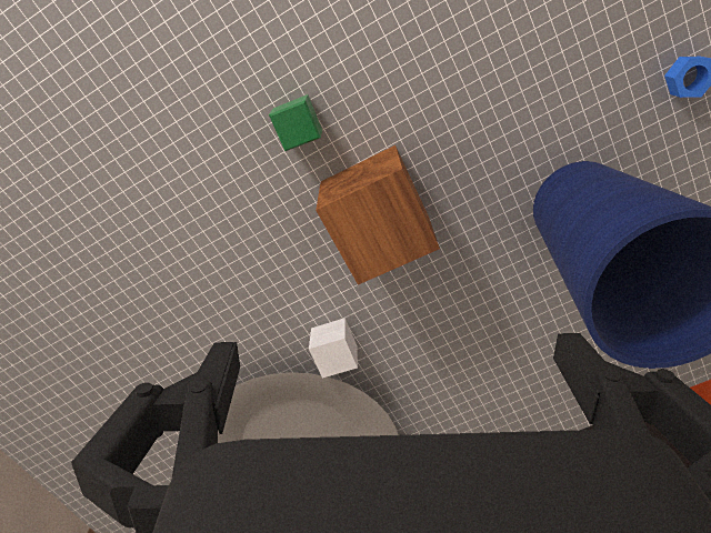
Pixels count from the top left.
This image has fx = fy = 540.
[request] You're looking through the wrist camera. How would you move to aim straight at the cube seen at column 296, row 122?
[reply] 0.042 meters to the left, then 0.043 meters up.
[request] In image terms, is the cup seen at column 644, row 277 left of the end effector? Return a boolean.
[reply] False
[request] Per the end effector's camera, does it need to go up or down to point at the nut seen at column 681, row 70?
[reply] Up.
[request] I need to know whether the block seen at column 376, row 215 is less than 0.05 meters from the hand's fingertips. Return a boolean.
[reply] False
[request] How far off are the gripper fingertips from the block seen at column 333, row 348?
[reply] About 0.163 meters.
